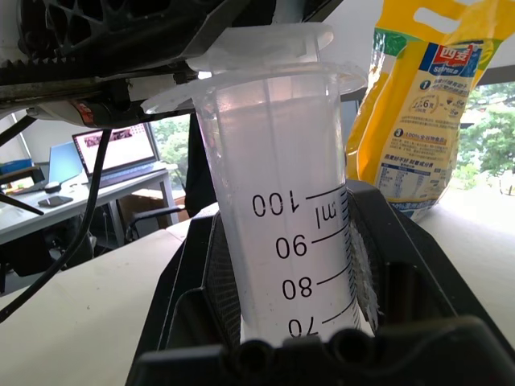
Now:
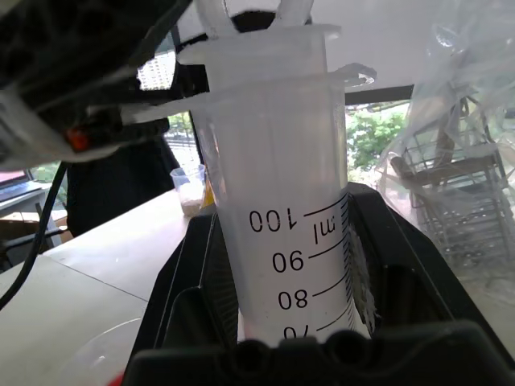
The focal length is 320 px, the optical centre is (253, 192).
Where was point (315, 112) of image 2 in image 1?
moved
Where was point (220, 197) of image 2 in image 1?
moved
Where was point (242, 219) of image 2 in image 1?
moved
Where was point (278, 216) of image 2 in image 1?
moved
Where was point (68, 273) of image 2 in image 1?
hidden
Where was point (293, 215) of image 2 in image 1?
moved
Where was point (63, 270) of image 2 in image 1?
hidden
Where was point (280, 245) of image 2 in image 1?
moved
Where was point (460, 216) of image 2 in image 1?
out of view
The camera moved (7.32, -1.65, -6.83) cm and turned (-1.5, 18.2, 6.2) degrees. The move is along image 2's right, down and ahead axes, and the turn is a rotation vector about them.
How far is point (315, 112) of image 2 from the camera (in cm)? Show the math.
Same point in image 1: it moved, so can't triangulate
Estimated depth ~ 6.8 cm
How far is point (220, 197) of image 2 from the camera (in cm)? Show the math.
Same point in image 1: it moved, so can't triangulate
Estimated depth ~ 7.9 cm
